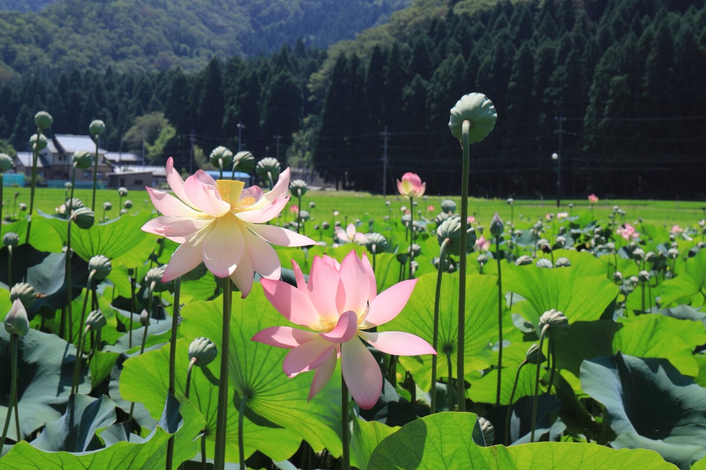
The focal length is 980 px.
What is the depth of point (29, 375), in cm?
225.0
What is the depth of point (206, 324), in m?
1.983
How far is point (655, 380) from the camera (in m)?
2.197
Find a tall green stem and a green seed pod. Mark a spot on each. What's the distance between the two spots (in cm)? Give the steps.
Tall green stem: at (462, 275), depth ~ 155.5 cm
Green seed pod: at (473, 116), depth ~ 156.5 cm
Offset across the image ~ 25.3 cm
Depth offset = 156.5 - 155.5 = 1.0 cm
Total distance = sqrt(offset across the image**2 + depth offset**2) = sqrt(25.3**2 + 1.0**2) = 25.3 cm
